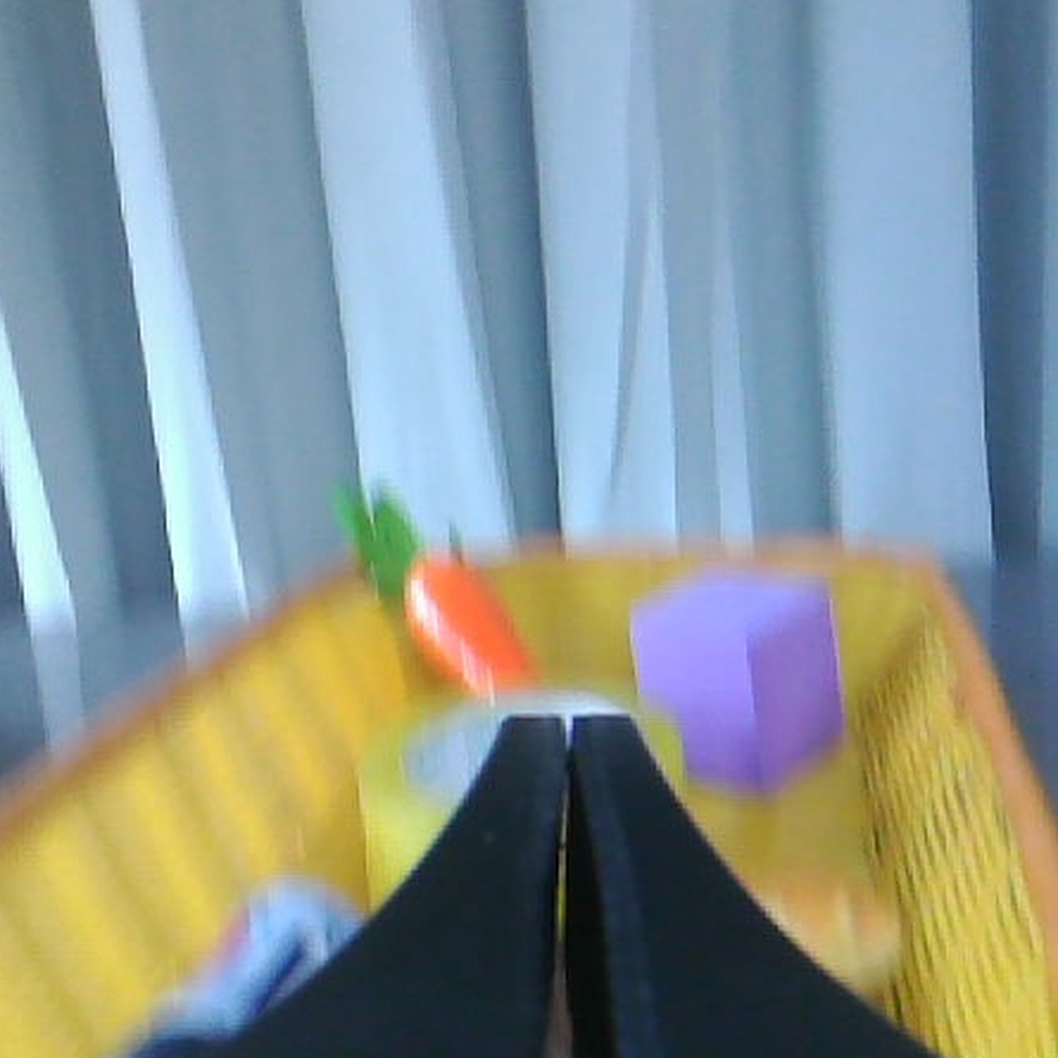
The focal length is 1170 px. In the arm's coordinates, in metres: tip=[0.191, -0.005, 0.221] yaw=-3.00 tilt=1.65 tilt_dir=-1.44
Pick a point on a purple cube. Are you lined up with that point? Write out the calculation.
Purple cube: pixel (733, 650)
Where the gripper would land if lowered straight down: below the image
Offset right in the image ≈ 0.051 m
Offset up in the image ≈ 0.313 m
Image right, in the arm's axes = (cos(yaw), sin(yaw)) = (cos(-3.00), sin(-3.00)) = (-0.990, -0.141)
Image up, in the arm's axes = (-sin(yaw), cos(yaw)) = (0.141, -0.990)
Move = offset right · image right + offset up · image up = 0.051 · (-0.990, -0.141) + 0.313 · (0.141, -0.990) = (-0.006, -0.317) m
New position = tip + move = (0.191, -0.005) + (-0.006, -0.317) = (0.185, -0.322) m
Distance to move = √((-0.006)² + (-0.317)²) = 0.317 m
Lined up (within 0.02 m)? 0.317 ≥ 0.02, so no
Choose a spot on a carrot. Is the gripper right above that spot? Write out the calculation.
Carrot: pixel (460, 624)
Where the gripper would land if lowered straight down: below the image
Offset right in the image ≈ -0.063 m
Offset up in the image ≈ 0.394 m
Image right, in the arm's axes = (cos(yaw), sin(yaw)) = (cos(-3.00), sin(-3.00)) = (-0.990, -0.141)
Image up, in the arm's axes = (-sin(yaw), cos(yaw)) = (0.141, -0.990)
Move = offset right · image right + offset up · image up = -0.063 · (-0.990, -0.141) + 0.394 · (0.141, -0.990) = (0.118, -0.381) m
New position = tip + move = (0.191, -0.005) + (0.118, -0.381) = (0.309, -0.386) m
Distance to move = √(0.118² + (-0.381)²) = 0.399 m
Lined up (within 0.02 m)? 0.399 ≥ 0.02, so no
